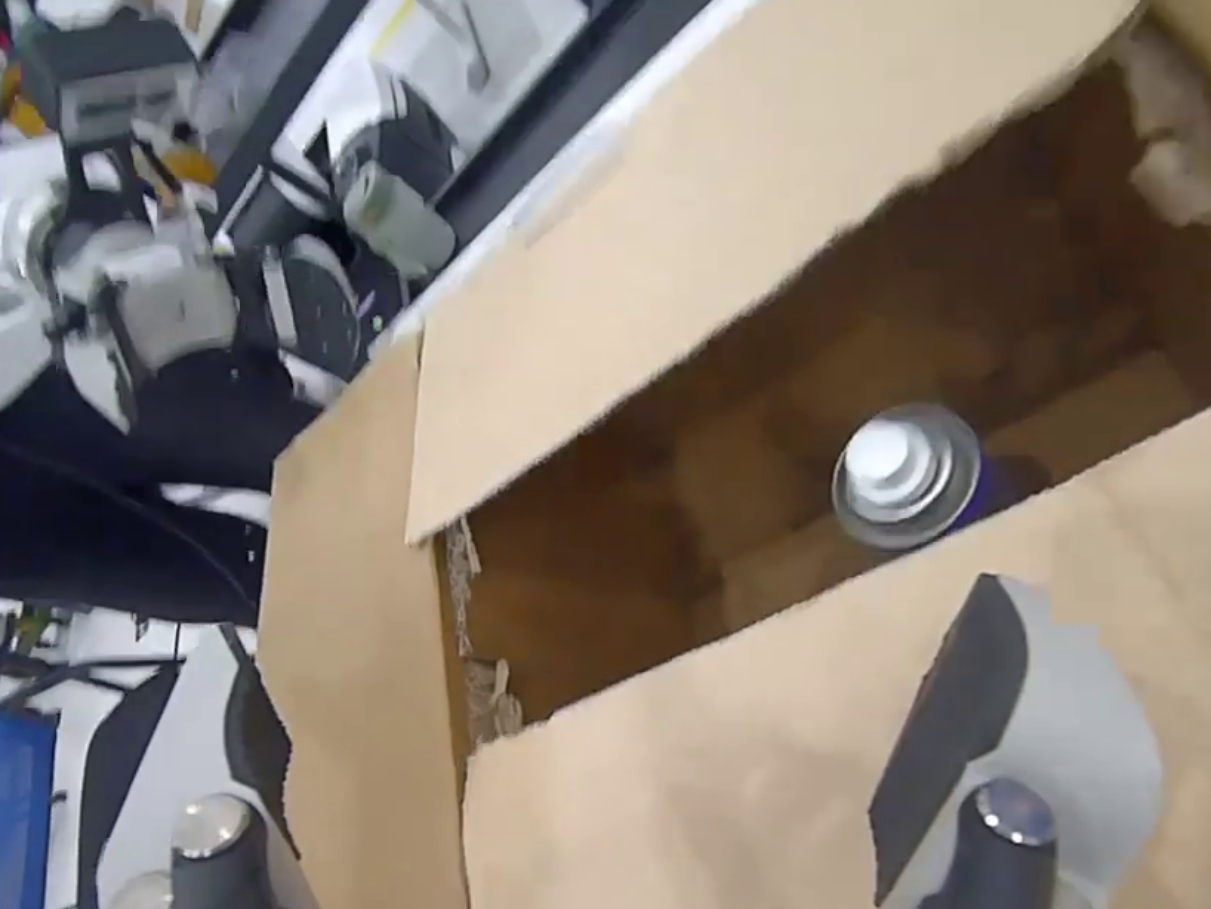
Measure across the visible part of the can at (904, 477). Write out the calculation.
Actual span: about 5.5 cm
Endpoints: (835, 512), (978, 441)
Span in pixels = sqrt((978 - 835)^2 + (512 - 441)^2) = 160 px
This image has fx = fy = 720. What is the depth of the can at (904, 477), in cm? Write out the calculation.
Distance from the camera = focal length * actual span / span in pixels = 720 * 5.5 / 160 = 24.8 cm
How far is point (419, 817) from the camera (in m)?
0.219
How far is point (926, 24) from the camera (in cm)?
16.6
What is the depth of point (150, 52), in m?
0.292
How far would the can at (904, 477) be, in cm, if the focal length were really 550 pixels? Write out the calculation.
Distance from the camera = focal length * actual span / span in pixels = 550 * 5.5 / 160 = 18.9 cm
